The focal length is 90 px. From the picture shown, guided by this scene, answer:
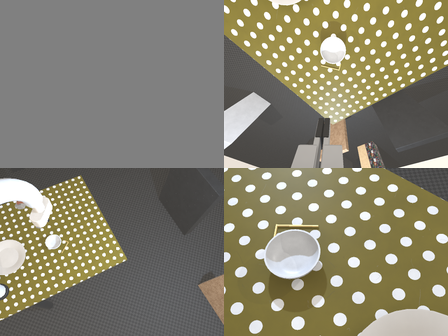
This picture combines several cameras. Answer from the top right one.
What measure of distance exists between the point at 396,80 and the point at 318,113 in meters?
1.629

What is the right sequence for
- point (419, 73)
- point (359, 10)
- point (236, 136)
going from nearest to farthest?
point (359, 10)
point (419, 73)
point (236, 136)

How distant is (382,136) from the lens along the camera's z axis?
2145 mm

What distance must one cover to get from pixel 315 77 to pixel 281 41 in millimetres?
187

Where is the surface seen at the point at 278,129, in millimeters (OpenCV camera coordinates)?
(-1360, 1072, 1997)

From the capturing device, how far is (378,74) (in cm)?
39.2

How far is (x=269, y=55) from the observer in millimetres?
351

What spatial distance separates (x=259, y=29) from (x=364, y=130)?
91.81 inches

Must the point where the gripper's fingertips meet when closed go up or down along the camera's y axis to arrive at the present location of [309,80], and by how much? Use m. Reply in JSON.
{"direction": "up", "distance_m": 0.062}

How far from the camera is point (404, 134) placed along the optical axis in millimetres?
1038

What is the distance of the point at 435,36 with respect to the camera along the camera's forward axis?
0.321m

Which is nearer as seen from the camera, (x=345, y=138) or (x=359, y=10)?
(x=359, y=10)

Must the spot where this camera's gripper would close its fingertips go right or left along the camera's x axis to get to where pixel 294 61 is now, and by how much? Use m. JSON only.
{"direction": "left", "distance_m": 0.165}

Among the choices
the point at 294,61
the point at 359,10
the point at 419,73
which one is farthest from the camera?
the point at 419,73

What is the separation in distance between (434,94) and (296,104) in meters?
2.547

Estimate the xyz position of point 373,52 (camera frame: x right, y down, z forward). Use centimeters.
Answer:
(15.2, -12.9, 34.6)

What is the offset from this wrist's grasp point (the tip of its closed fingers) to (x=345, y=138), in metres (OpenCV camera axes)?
(0.152, 0.770, 1.170)

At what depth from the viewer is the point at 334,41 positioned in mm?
321

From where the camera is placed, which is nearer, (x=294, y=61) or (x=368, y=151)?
(x=294, y=61)

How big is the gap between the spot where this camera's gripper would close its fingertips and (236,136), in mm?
1684

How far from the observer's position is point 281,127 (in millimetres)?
1955

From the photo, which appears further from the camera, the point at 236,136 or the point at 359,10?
the point at 236,136

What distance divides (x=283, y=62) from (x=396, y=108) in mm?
1573

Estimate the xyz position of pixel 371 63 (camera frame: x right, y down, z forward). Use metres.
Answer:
(0.154, -0.089, 0.368)

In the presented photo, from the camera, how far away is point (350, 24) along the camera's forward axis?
0.991ft

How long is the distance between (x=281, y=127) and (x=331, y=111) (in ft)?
6.766

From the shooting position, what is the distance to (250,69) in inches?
51.31
